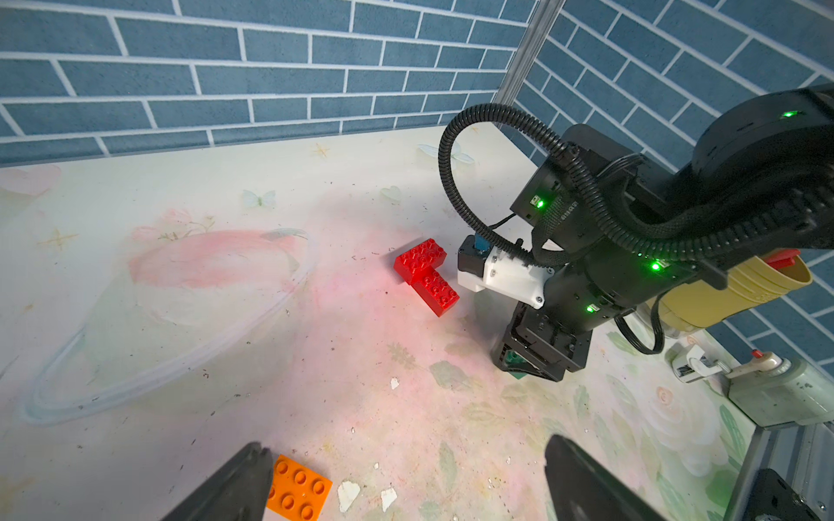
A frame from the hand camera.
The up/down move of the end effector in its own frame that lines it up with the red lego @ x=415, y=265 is 57 millimeters down.
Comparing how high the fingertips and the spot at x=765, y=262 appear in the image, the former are lower.
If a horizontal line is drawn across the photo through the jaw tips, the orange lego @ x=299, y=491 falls below it.
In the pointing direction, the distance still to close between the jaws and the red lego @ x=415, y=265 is 256 millimeters.
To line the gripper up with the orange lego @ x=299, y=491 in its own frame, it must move 148 millimeters down.
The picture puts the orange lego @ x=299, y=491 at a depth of 223 millimeters.
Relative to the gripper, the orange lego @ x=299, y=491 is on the left.
